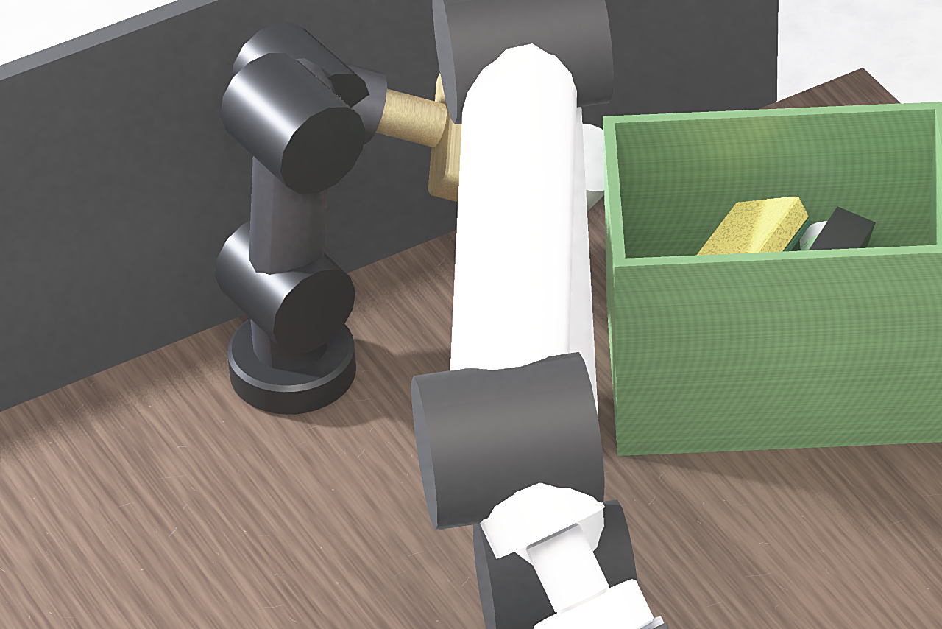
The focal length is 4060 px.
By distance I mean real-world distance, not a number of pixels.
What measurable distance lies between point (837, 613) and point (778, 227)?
346 mm

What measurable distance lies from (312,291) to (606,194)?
27.2 centimetres

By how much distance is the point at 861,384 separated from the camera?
350.4 cm

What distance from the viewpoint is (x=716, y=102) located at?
4.122 m

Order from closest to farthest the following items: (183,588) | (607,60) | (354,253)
(607,60), (183,588), (354,253)

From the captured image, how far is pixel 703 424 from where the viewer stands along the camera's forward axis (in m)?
3.531

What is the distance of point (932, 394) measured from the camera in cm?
351.3

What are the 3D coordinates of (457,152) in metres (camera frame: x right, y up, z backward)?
(-0.012, 0.146, -3.641)

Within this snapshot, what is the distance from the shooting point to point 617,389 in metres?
3.501

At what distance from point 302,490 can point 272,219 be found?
0.240 meters

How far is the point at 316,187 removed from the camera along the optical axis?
11.357 feet

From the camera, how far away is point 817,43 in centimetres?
496.6

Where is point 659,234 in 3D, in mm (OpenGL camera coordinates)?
(168, 71, -3635)

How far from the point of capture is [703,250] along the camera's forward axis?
3.537 meters

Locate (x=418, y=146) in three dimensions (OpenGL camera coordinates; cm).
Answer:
(-5.1, 16.3, -394.1)

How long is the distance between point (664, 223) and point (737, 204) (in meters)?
0.080

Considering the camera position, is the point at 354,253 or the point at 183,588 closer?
the point at 183,588

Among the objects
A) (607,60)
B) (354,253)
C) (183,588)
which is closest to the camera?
(607,60)

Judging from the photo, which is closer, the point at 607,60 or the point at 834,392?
the point at 607,60

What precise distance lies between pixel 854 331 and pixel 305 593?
51.7cm

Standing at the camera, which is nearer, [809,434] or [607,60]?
[607,60]

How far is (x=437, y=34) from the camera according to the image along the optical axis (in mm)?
3008

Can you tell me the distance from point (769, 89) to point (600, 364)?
1.994ft
